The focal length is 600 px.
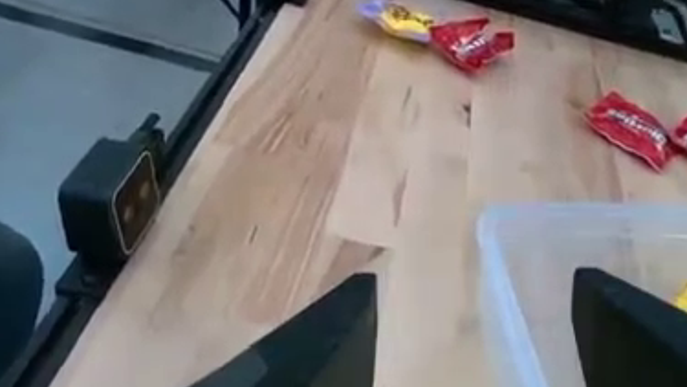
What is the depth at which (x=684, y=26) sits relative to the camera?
2.108 feet

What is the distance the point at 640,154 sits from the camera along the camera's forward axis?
47.4 cm

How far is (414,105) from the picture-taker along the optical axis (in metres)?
0.480

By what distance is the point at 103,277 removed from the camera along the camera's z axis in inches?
12.60

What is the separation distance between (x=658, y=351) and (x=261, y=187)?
1.082 feet

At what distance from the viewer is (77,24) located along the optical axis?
191.7 centimetres

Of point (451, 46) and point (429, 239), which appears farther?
point (451, 46)

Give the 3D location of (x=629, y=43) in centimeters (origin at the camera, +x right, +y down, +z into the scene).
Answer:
(32.0, -16.9, 63.2)

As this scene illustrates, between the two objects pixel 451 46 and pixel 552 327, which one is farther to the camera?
pixel 451 46

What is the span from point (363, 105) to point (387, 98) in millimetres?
25

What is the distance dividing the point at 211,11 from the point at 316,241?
1.905m

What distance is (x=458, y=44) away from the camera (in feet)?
1.757

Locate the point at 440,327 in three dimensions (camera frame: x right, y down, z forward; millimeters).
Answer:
(55, 74, 328)

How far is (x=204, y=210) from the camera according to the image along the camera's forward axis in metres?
0.366

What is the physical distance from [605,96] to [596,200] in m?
0.164

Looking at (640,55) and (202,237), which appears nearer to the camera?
(202,237)

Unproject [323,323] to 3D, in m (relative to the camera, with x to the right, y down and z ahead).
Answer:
(-0.002, 0.017, 0.081)

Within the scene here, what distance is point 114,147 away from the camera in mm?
320

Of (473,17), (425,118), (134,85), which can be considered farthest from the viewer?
(134,85)

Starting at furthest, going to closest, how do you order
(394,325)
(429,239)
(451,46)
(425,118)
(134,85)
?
(134,85) → (451,46) → (425,118) → (429,239) → (394,325)

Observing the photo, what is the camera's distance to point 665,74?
601 mm

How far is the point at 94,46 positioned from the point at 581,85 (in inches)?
64.62

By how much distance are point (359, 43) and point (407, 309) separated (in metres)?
0.287
